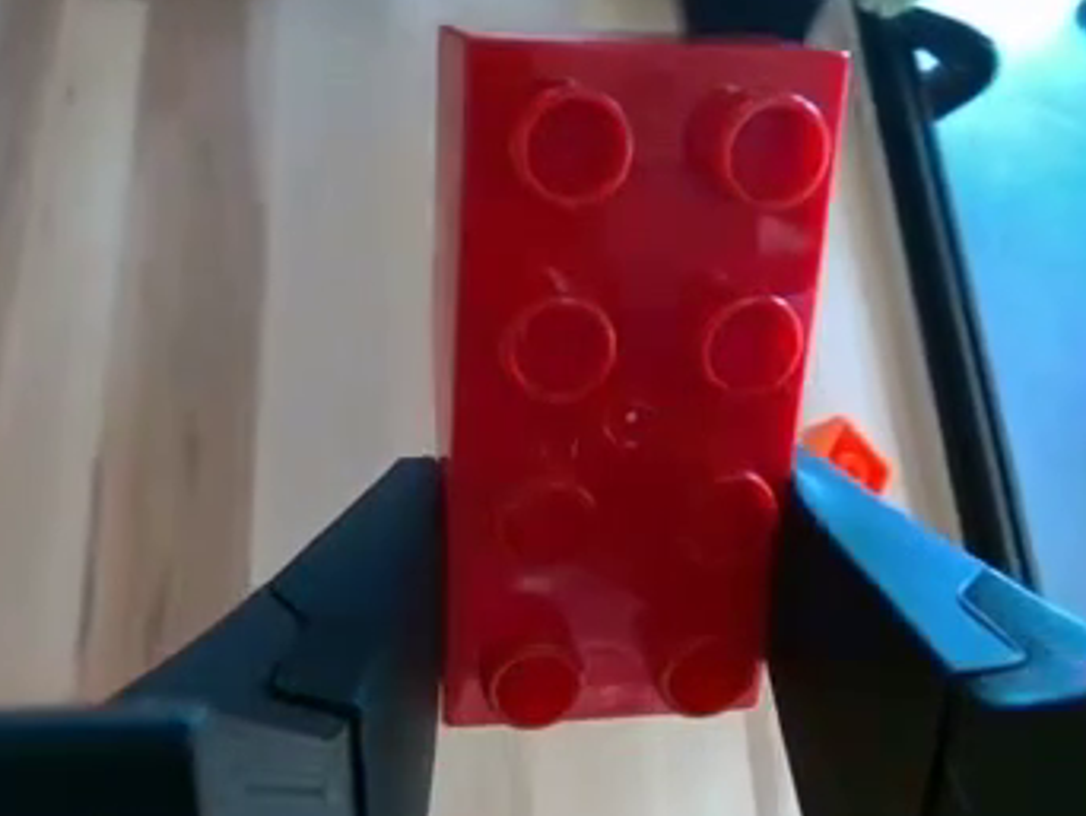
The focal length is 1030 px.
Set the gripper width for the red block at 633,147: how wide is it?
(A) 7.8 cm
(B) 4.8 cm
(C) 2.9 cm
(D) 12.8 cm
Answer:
C
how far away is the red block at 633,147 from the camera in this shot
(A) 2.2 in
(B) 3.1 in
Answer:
B
